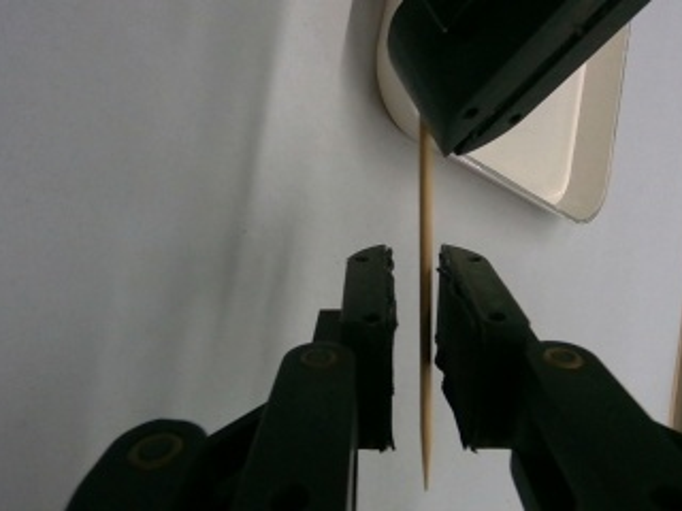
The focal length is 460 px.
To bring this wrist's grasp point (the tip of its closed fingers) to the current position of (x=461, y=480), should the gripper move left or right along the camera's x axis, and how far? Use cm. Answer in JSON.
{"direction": "right", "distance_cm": 3.3}

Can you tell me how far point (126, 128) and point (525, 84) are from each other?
0.083 meters

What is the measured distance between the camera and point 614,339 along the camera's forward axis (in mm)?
281

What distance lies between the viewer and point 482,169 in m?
0.158

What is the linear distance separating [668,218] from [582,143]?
166 mm

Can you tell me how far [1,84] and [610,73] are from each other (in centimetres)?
24.9

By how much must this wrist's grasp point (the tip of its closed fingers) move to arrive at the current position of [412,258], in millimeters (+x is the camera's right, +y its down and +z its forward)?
(9, -5, 52)

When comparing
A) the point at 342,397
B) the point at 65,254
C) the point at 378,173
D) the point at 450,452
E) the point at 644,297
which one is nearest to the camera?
the point at 342,397

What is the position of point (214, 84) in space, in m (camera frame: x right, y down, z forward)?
(-0.031, -0.043, 0.117)

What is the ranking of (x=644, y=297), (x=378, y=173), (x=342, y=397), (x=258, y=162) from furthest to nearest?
(x=644, y=297), (x=378, y=173), (x=258, y=162), (x=342, y=397)

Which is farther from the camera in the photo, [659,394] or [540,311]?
[659,394]

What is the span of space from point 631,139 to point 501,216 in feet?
0.504

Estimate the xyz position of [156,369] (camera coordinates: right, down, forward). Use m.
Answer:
(-0.043, 0.027, 0.111)

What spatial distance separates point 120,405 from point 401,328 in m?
0.090

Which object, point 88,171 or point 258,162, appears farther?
point 258,162

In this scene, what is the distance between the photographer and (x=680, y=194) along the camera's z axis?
348 millimetres

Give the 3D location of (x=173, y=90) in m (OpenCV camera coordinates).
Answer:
(-0.039, -0.039, 0.111)

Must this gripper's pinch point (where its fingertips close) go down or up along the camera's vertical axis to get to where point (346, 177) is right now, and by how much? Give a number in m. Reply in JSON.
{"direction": "up", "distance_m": 0.031}

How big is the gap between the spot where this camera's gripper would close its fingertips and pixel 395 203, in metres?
0.052

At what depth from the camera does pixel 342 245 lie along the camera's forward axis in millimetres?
144

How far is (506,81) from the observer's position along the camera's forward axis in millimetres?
69

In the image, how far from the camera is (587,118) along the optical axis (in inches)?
8.95

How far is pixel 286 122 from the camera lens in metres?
0.130

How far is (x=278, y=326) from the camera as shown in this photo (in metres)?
0.131

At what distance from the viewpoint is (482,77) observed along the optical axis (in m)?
0.067

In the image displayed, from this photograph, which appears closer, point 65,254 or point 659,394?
point 65,254

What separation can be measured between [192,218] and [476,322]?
0.243ft
